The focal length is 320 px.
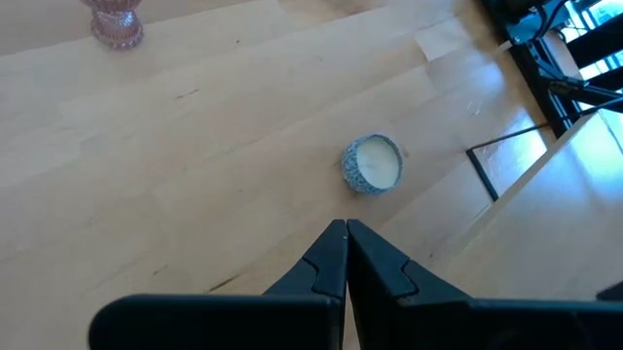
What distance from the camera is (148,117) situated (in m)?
0.272

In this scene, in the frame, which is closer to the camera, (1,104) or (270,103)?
(1,104)

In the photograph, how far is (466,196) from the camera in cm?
40.9

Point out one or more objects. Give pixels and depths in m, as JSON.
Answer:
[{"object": "smaller blue-patterned holder", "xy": [373, 162], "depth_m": 0.322}]

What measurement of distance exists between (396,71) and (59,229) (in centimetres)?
38.4

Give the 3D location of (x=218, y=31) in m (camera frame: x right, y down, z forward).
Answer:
(-0.097, -0.148, 0.315)

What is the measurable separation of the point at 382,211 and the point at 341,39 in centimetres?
21.0

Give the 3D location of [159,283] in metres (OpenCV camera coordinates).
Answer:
(-0.124, 0.084, 0.249)

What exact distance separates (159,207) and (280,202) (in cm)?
10.6

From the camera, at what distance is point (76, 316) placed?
22.4cm

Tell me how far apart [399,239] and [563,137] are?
0.591 feet

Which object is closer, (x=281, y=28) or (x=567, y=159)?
(x=567, y=159)

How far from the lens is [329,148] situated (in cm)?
34.0

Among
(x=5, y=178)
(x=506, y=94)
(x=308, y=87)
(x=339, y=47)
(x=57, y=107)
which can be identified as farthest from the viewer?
(x=506, y=94)

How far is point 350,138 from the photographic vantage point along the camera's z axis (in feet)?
1.161

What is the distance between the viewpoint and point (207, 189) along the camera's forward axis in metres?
0.280

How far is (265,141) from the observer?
0.311 m

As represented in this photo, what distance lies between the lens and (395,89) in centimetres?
39.6
